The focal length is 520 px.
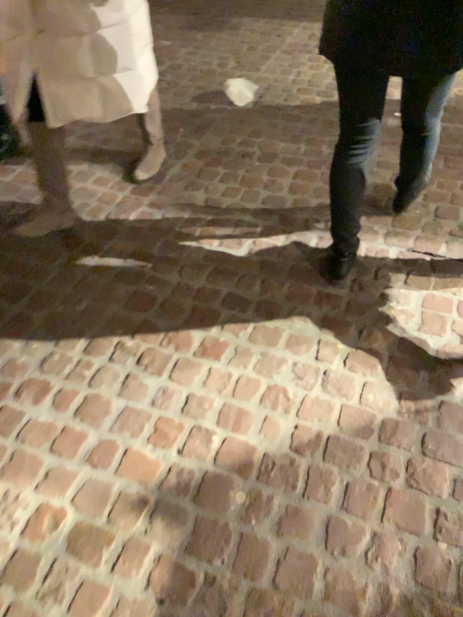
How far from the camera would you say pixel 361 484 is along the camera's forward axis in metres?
1.31

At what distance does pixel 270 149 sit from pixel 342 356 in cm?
131

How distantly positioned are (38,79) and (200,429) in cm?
125

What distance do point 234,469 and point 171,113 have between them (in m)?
2.11

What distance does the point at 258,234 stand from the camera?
2.06 meters

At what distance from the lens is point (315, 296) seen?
70.4 inches

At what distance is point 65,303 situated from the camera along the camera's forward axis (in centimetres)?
183

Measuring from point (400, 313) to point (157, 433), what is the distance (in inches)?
34.5

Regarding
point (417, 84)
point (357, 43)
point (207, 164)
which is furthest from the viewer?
point (207, 164)

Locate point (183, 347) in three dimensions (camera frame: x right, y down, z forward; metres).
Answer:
(-0.15, 0.14, 1.66)

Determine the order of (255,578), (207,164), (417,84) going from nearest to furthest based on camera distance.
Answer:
1. (255,578)
2. (417,84)
3. (207,164)

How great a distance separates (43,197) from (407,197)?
1354mm

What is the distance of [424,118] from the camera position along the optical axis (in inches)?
62.8

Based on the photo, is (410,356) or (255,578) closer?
(255,578)

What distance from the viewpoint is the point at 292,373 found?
157 cm

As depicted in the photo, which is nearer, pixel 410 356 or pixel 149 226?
pixel 410 356

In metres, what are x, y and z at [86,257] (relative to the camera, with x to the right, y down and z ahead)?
(-0.56, -0.17, 2.00)

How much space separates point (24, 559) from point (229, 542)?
49 centimetres

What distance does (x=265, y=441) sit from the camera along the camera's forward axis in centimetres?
141

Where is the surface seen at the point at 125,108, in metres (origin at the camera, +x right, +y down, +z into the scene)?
(-0.37, -0.69, 1.84)

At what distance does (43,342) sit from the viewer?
1.72 metres

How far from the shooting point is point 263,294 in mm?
1812

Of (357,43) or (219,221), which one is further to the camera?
(219,221)
